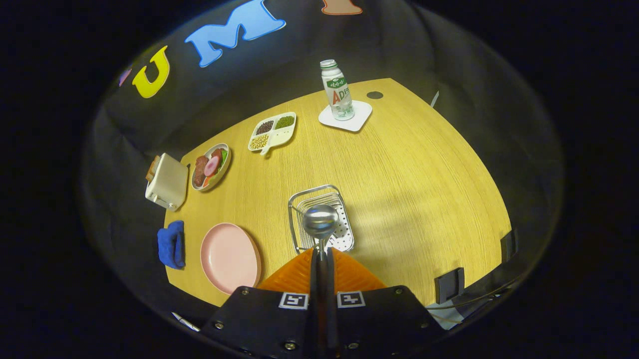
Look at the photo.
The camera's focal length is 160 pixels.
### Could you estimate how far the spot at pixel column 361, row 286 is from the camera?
8 cm

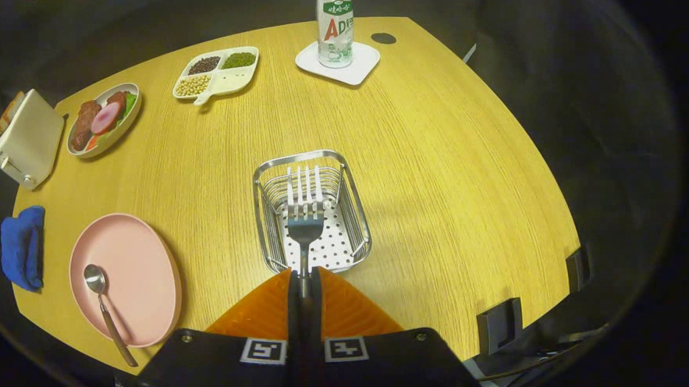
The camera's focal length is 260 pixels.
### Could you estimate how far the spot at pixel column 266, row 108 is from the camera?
34 cm

